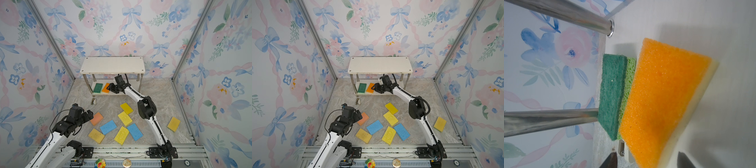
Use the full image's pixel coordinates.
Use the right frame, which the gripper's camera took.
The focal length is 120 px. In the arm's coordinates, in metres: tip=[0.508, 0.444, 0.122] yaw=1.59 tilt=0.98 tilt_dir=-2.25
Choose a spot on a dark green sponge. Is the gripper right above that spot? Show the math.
Dark green sponge: pixel (612, 97)
Spot straight below the gripper: (657, 154)
Error right in the image ≈ -0.087 m
Error up in the image ≈ 0.053 m
Image right, in the arm's axes = (cos(yaw), sin(yaw)) = (cos(1.59), sin(1.59)) = (-0.019, 1.000)
Image up, in the arm's axes = (-sin(yaw), cos(yaw)) = (-1.000, -0.019)
Move = error right · image right + error up · image up = -0.087 · (-0.019, 1.000) + 0.053 · (-1.000, -0.019) = (-0.051, -0.088) m
Target = tip + move = (0.508, 0.444) + (-0.051, -0.088) = (0.457, 0.356) m
Distance to move = √((-0.051)² + (-0.088)²) = 0.102 m
Lined up (within 0.02 m)? 0.102 ≥ 0.02, so no
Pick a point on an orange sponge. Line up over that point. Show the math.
Orange sponge: pixel (662, 100)
Spot straight below the gripper: (657, 154)
Error right in the image ≈ 0.011 m
Error up in the image ≈ 0.045 m
Image right, in the arm's axes = (cos(yaw), sin(yaw)) = (cos(1.59), sin(1.59)) = (-0.019, 1.000)
Image up, in the arm's axes = (-sin(yaw), cos(yaw)) = (-1.000, -0.019)
Move = error right · image right + error up · image up = 0.011 · (-0.019, 1.000) + 0.045 · (-1.000, -0.019) = (-0.045, 0.010) m
Target = tip + move = (0.508, 0.444) + (-0.045, 0.010) = (0.463, 0.454) m
Distance to move = √((-0.045)² + 0.010²) = 0.046 m
Lined up to begin with (within 0.02 m)? 0.046 ≥ 0.02, so no
